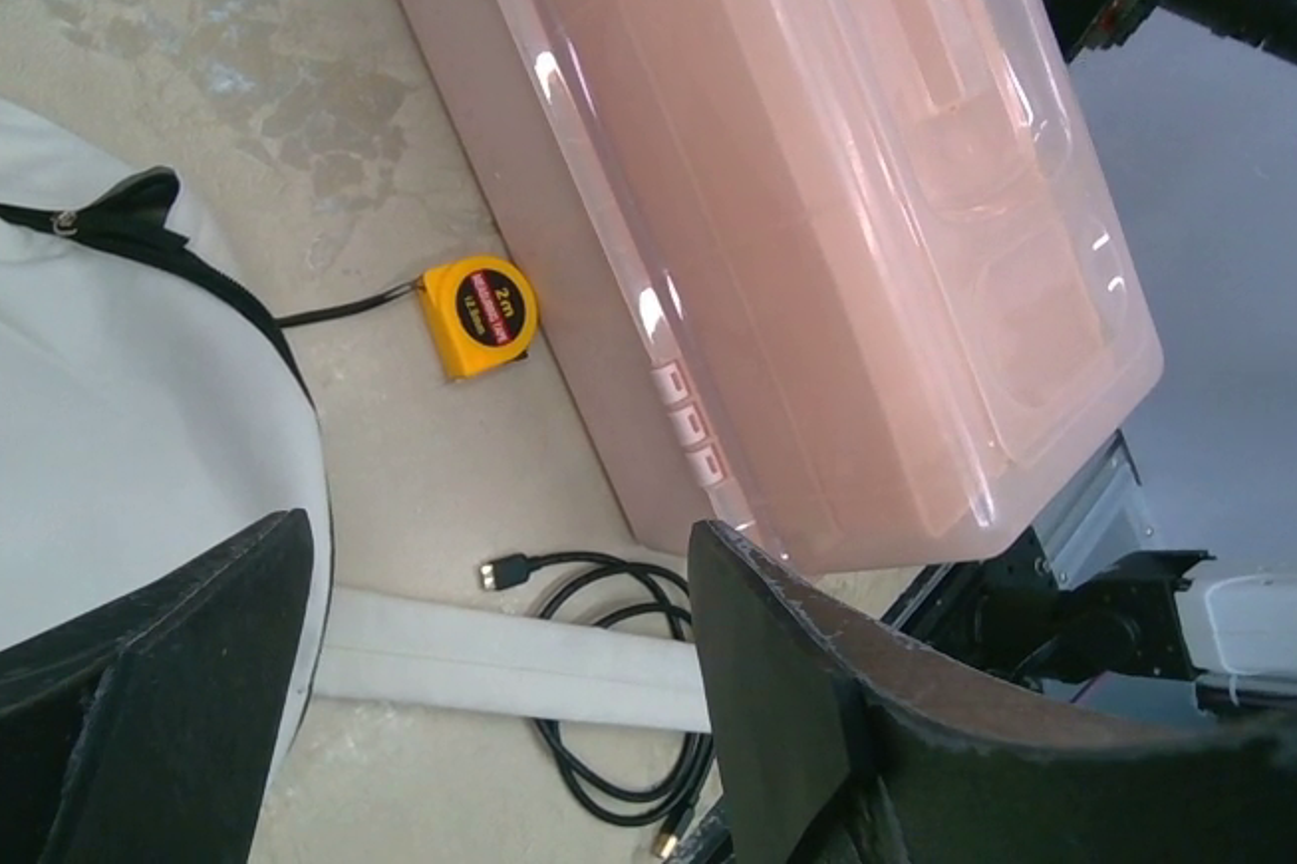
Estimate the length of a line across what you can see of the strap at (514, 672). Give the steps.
True size ≈ 4.7 cm
Endpoints: (510, 716), (520, 617)
Size in pixels = √((520 - 510)² + (716 - 617)²) = 100 px
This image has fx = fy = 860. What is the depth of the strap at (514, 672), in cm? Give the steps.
Distance from the camera = focal length × true size / size in pixels = 860 × 4.7 / 100 = 40.4 cm
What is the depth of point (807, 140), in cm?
29.7
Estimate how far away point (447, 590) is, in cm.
42.1
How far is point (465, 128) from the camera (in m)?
0.439
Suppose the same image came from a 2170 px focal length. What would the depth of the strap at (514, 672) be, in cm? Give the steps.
Distance from the camera = focal length × true size / size in pixels = 2170 × 4.7 / 100 = 102.0 cm
